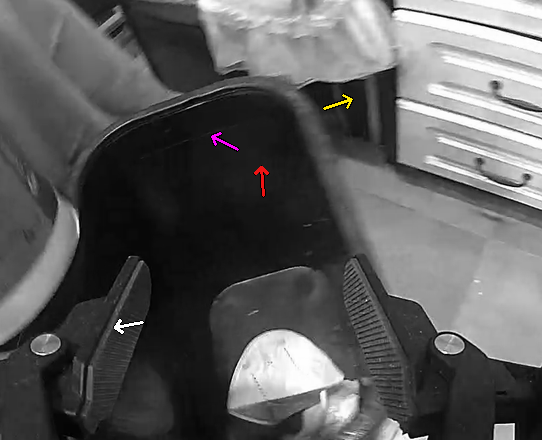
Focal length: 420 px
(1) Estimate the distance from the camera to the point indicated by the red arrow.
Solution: approximately 397 mm
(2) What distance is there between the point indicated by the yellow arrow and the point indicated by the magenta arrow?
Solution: approximately 574 mm
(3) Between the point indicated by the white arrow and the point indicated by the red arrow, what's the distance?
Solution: approximately 317 mm
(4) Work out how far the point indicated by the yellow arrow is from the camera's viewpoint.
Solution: approximately 862 mm
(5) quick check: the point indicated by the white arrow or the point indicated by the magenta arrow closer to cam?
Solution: the point indicated by the white arrow
